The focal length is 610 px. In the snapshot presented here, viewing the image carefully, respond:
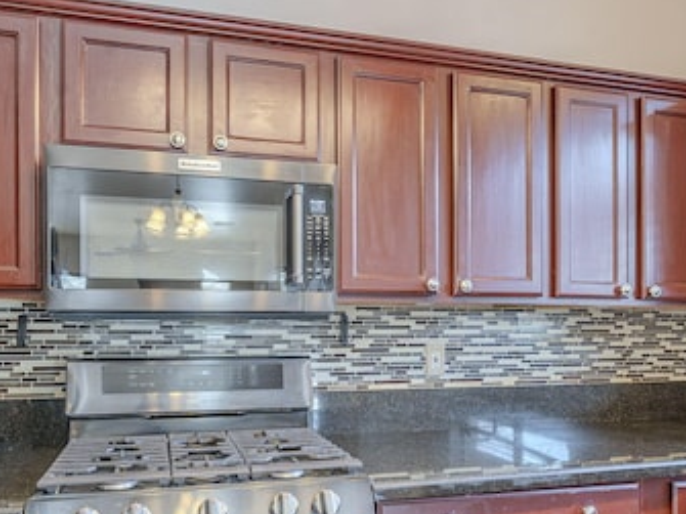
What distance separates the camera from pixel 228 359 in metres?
1.87

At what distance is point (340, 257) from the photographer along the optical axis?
1758 millimetres

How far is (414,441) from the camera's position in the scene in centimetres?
185

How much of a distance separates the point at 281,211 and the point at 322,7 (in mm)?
884

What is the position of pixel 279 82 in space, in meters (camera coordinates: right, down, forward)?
(-0.18, -0.48, 1.77)

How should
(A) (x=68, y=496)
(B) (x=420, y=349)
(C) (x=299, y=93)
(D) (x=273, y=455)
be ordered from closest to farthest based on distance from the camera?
(A) (x=68, y=496) < (D) (x=273, y=455) < (C) (x=299, y=93) < (B) (x=420, y=349)

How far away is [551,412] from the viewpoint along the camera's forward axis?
2232mm

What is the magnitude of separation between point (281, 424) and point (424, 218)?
2.55 feet

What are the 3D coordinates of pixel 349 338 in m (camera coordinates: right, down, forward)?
(0.02, 0.28, 2.05)

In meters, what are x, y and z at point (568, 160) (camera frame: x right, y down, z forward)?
(0.72, -0.30, 2.02)

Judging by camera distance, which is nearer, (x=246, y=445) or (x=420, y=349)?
(x=246, y=445)

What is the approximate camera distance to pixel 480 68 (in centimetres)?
196

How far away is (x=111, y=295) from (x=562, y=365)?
1635mm

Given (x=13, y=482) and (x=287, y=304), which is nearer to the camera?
(x=13, y=482)

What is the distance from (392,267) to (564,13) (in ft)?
4.48

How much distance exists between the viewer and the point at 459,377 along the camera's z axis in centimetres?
215

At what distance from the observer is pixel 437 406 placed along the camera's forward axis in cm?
209

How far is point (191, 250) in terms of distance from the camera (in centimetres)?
160

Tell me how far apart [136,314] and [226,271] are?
29 cm

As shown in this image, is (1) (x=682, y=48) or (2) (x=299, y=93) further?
(1) (x=682, y=48)

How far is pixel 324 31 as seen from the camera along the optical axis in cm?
180

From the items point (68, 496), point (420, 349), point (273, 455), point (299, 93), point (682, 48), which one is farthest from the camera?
point (682, 48)

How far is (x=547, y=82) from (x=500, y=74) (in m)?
0.17
